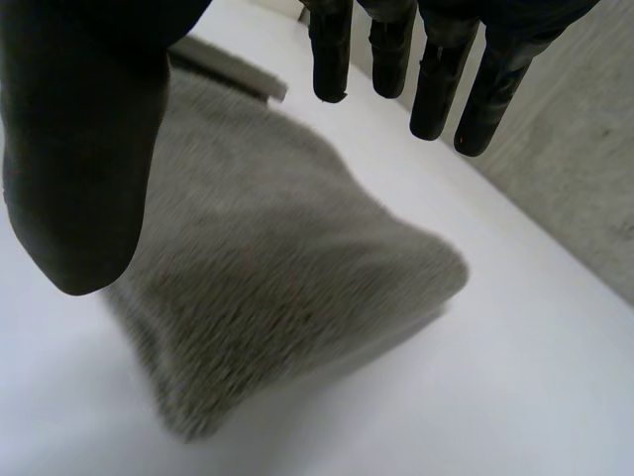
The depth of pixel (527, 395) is 12.7 in.
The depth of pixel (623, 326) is 19.0 in.
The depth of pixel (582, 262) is 22.4 in.
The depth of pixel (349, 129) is 21.5 in.
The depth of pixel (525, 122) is 23.9 in.
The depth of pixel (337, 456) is 8.5 in.
